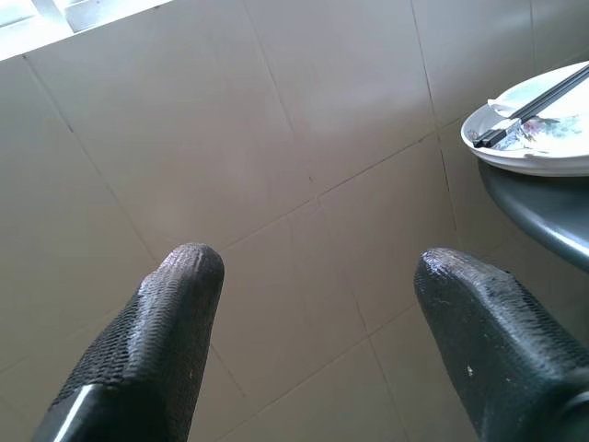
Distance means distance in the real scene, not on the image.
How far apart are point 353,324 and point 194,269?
1.673ft

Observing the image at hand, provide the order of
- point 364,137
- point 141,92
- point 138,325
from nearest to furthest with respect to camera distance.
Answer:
point 138,325 < point 141,92 < point 364,137

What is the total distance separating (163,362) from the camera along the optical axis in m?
0.061

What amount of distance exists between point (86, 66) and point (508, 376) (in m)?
0.380

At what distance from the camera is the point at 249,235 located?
1.453 ft

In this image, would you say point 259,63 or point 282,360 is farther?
point 282,360

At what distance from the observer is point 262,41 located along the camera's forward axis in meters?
0.383

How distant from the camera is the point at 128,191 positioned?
37.2 centimetres

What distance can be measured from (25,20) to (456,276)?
0.461 meters

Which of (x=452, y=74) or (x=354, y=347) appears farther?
(x=354, y=347)

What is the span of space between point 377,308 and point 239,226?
0.874 feet

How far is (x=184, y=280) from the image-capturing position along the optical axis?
78 mm

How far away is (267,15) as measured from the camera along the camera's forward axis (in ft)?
1.236

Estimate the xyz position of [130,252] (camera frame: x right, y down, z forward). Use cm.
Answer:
(-17.3, 3.4, 39.0)

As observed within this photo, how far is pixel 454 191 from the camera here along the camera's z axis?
559mm

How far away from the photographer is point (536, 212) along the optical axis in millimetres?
303

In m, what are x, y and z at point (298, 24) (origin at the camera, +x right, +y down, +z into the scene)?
(0.003, -0.207, 0.393)

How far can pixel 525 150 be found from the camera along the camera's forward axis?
336mm

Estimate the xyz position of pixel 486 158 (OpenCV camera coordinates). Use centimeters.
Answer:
(18.0, -5.8, 35.0)

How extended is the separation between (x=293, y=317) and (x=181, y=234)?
194 mm

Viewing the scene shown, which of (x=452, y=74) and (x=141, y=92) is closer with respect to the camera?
(x=141, y=92)

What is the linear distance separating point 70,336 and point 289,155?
30.5 cm

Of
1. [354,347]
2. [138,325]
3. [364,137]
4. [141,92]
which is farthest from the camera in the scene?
[354,347]
